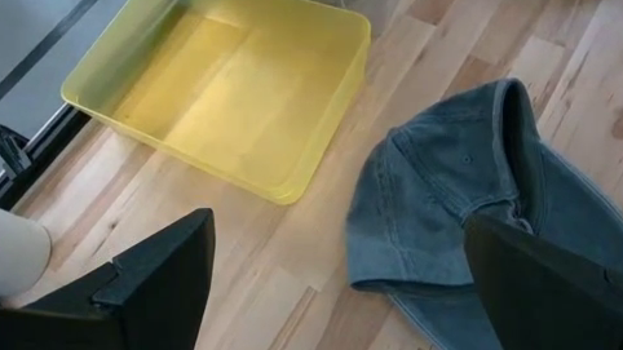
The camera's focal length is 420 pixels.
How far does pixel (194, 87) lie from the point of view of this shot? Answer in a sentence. Relative to the camera, pixel (194, 87) sits at a depth of 18 inches.
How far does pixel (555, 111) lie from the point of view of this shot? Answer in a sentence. Relative to the camera, pixel (555, 111) sits at a depth of 15 inches.
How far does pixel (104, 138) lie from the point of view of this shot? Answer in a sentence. Relative to the camera, pixel (104, 138) sits at a depth of 18 inches.
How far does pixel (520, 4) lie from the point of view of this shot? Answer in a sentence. Relative to the camera, pixel (520, 4) sits at a depth of 17 inches.
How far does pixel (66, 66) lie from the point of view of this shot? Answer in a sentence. Relative to the camera, pixel (66, 66) sits at a depth of 65 inches.
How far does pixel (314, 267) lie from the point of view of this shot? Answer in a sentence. Relative to the camera, pixel (314, 267) sits at a depth of 14 inches.
